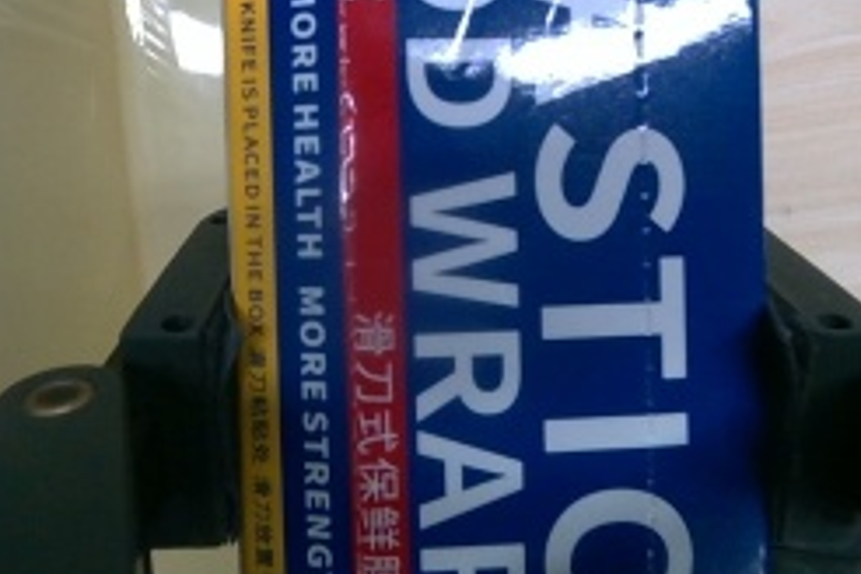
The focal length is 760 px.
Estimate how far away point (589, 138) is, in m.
0.078
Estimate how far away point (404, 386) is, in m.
0.078
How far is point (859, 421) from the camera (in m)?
0.075
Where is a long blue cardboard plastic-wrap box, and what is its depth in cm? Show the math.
Pixel: (495, 40)
Edges: (232, 207), (760, 201)
Apparent size = sqrt((760 - 232)**2 + (207 - 201)**2) = 528 px
Real size ~ 5.5 cm
Distance = focal length * real size / apparent size = 760 * 5.5 / 528 = 7.9 cm
